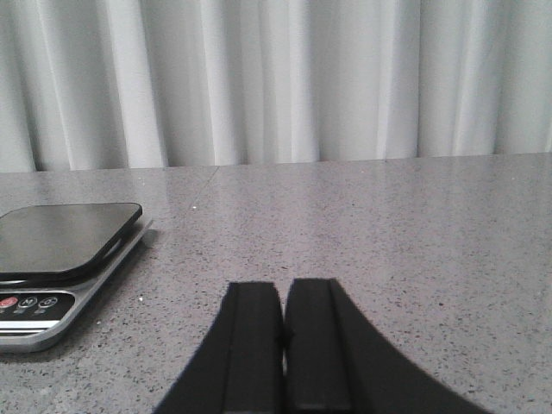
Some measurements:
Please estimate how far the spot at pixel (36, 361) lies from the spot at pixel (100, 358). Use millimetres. 41 mm.
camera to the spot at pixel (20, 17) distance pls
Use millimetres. 684 mm.
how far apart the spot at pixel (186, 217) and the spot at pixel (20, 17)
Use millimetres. 472 mm.
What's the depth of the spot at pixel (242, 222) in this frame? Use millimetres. 481 mm.
